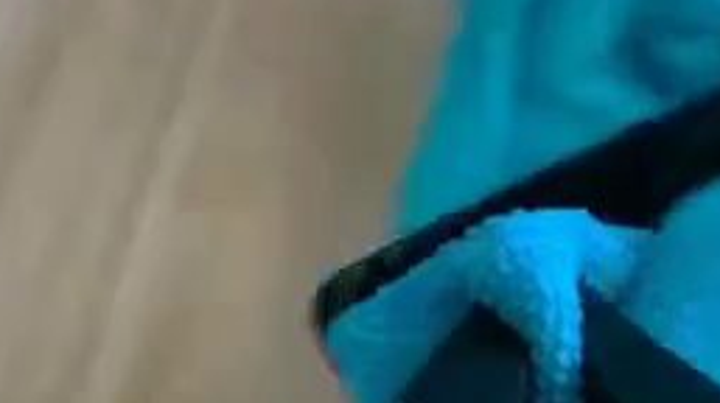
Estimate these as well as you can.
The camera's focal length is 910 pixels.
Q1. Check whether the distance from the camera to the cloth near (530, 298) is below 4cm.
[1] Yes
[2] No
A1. [2]

